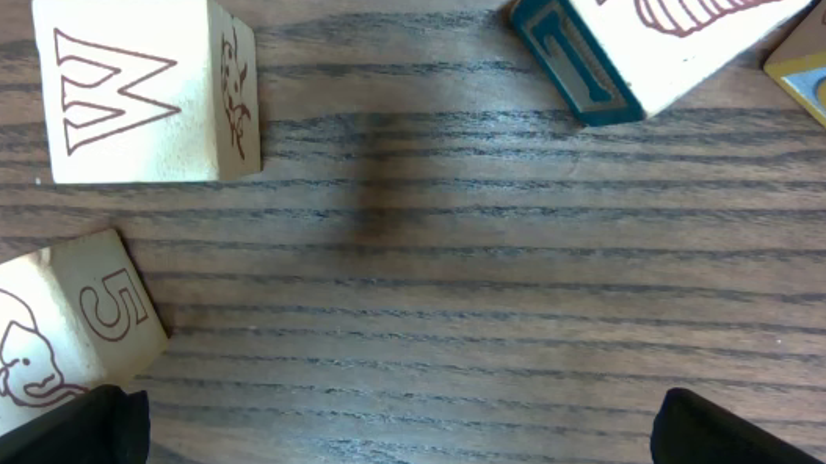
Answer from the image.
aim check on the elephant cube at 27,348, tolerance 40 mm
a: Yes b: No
b
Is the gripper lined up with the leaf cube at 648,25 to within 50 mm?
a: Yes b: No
b
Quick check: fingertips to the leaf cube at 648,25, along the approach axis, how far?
15 mm
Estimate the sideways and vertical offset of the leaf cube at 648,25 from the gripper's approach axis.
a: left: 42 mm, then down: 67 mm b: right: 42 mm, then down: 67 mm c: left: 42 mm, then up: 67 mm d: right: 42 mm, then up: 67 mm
d
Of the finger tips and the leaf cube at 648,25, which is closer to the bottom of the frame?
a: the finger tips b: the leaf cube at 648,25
a
